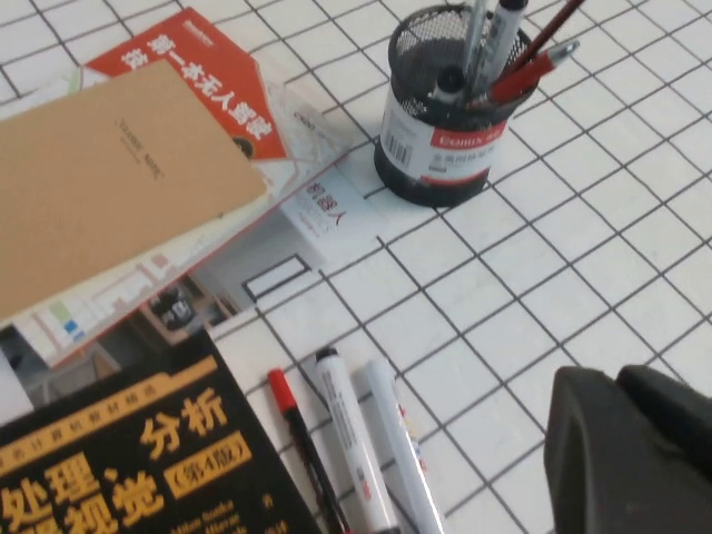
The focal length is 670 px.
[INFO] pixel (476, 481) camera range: 36.7cm.
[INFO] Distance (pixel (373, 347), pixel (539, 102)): 24.9cm.
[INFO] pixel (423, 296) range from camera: 42.1cm.
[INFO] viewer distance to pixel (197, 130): 42.9cm.
